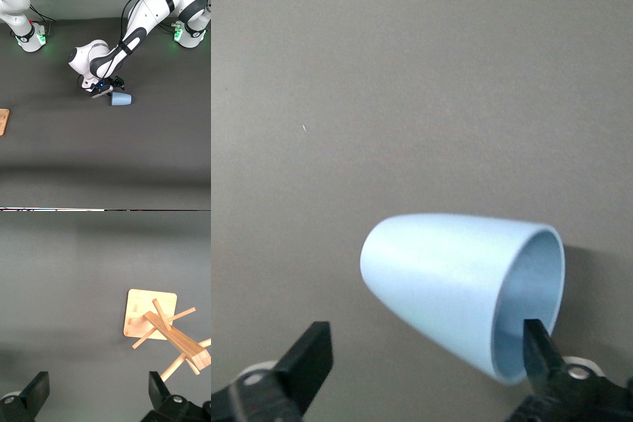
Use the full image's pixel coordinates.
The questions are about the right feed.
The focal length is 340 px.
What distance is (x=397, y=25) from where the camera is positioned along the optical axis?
0.291 metres

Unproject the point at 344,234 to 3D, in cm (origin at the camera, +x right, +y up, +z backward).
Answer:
(-6.8, -2.1, -30.8)

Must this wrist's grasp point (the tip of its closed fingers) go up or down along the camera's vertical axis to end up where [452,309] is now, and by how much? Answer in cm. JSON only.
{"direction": "up", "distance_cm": 2.0}

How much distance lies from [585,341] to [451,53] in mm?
217

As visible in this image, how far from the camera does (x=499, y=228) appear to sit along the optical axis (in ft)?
0.537

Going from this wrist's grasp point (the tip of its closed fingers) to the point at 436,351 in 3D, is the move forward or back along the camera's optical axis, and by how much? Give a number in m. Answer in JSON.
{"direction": "forward", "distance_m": 0.077}

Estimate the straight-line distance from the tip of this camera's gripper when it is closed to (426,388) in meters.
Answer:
0.101

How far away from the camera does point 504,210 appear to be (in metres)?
0.219

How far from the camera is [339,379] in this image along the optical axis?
0.296 meters

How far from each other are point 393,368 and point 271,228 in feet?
0.679

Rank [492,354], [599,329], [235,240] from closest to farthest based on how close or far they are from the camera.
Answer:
[492,354] → [599,329] → [235,240]

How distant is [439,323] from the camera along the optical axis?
0.160 meters

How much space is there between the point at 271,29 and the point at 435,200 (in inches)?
12.46

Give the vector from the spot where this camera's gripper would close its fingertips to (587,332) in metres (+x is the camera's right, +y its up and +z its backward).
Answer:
(0.089, -0.004, -0.018)

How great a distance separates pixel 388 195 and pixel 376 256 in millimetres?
93

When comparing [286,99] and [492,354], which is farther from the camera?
[286,99]

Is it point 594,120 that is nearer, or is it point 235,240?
point 594,120

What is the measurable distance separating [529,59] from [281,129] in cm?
27.7

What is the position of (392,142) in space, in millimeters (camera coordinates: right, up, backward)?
(-24, 57, -284)

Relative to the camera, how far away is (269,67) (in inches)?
16.07

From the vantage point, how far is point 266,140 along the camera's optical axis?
1.305ft

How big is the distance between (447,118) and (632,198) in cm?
13.7

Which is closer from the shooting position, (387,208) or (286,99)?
(387,208)

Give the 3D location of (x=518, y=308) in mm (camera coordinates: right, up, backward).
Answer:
(55, -55, -190)

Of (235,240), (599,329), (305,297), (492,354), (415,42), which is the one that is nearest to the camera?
(492,354)

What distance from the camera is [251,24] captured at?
44.0 cm

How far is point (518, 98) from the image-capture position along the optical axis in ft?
0.722
